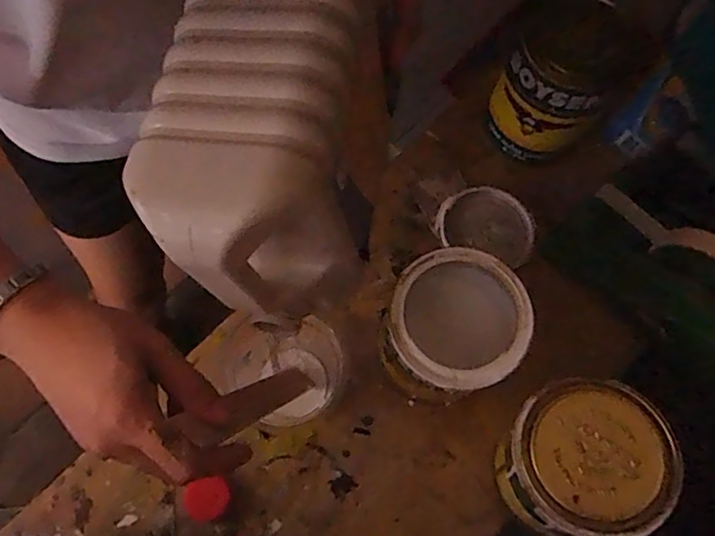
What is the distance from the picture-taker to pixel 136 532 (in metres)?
0.481

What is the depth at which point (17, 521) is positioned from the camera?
47.4 centimetres

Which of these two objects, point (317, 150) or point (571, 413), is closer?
point (317, 150)

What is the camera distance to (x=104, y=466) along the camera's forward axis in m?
0.496

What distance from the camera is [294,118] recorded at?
27.5cm

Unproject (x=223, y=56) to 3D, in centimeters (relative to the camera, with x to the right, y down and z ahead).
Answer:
(-6.9, -10.9, 29.4)

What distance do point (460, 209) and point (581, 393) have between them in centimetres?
23.5

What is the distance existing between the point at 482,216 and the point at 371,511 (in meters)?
0.295

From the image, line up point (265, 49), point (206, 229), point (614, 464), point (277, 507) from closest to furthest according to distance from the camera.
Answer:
point (206, 229) → point (265, 49) → point (614, 464) → point (277, 507)

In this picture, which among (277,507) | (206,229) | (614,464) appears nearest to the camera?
(206,229)

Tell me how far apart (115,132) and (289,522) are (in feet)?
1.218

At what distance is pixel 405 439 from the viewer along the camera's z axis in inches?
20.29

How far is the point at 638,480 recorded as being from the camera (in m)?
0.374

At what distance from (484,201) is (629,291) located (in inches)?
6.24

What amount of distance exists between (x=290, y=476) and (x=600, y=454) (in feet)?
0.838

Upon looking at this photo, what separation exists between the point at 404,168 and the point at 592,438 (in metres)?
0.326

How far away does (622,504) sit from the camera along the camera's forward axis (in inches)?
14.51

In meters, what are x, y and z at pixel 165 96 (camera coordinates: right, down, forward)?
(-0.101, -0.090, 0.300)

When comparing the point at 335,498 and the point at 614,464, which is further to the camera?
the point at 335,498

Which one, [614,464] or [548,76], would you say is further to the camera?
[548,76]

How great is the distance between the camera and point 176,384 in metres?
0.328

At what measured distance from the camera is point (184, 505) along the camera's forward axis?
1.600ft

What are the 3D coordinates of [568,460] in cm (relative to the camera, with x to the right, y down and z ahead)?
(13.8, 12.7, 38.3)
